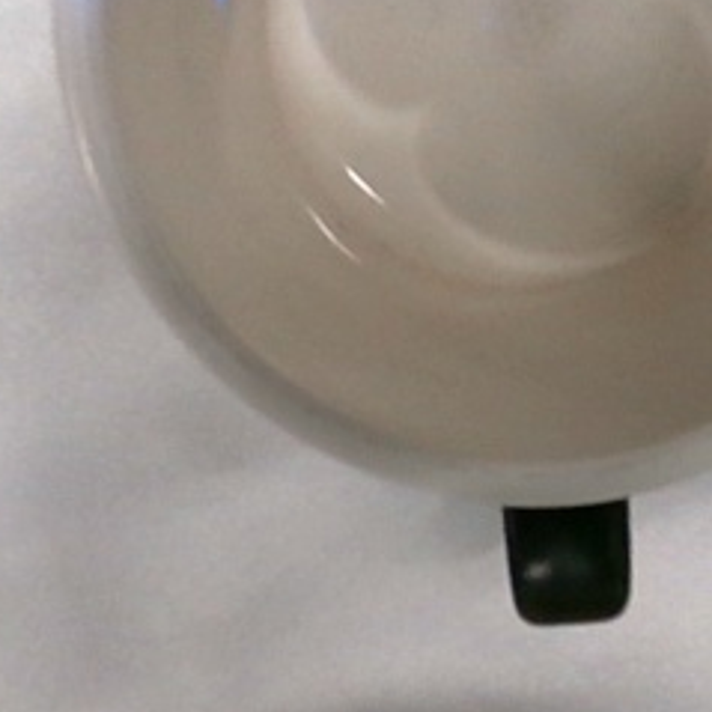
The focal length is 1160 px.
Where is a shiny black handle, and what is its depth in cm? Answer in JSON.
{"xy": [567, 555], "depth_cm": 15.8}
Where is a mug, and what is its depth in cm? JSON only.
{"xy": [546, 99], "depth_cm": 19.1}
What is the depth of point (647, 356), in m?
0.180
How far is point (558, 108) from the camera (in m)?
0.192
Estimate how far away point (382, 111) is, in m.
0.194
